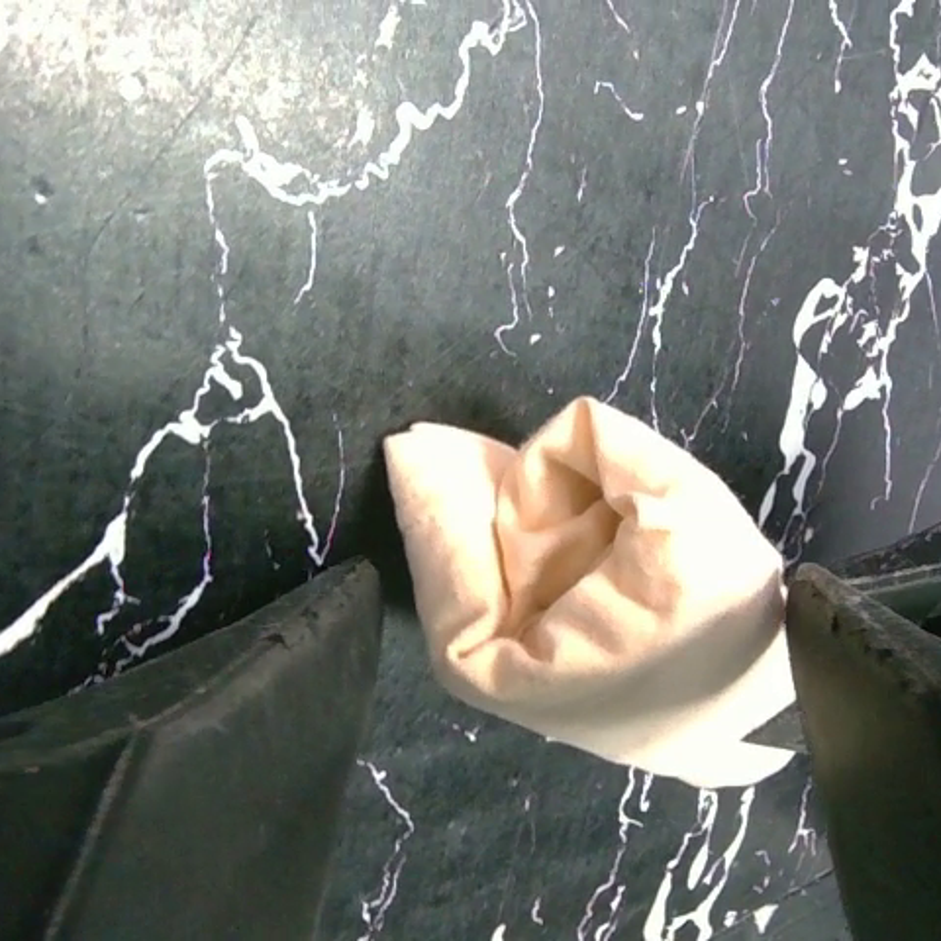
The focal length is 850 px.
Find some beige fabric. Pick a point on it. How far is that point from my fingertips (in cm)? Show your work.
Where the fingertips would meet: at (578, 579), depth ≈ 14.9 cm
Beige fabric: at (593, 559), depth ≈ 14.7 cm
Forward = object depth − fingertip depth = 14.7 − 14.9 = -0.2 cm
Right of the fingertips ≈ 0.2 cm
Down from the fingertips ≈ -0.4 cm
Straight-line distance = √(forward² + right² + down²) = √((-0.2)² + 0.2² + (-0.4)²) = 0.5 cm
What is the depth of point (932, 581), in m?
0.18
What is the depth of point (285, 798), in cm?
10.2
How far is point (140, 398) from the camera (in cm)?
11.7
